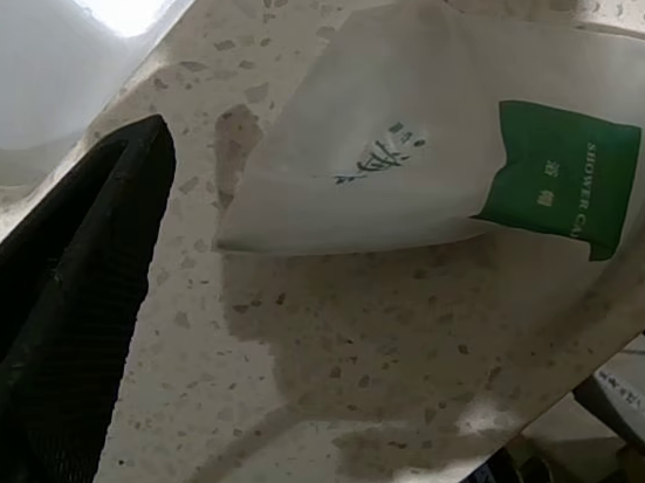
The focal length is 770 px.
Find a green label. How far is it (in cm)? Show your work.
Pixel: (561, 185)
Endpoints: (546, 233), (574, 112)
Span in the image = √((574 − 546)² + (233 − 112)²) = 124 px
Real span ≈ 2.2 cm
Depth = focal length × real span ÷ span in the image = 770 × 2.2 ÷ 124 = 13.7 cm
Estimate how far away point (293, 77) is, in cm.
15.6
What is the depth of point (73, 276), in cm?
9.3
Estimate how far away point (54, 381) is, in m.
0.086
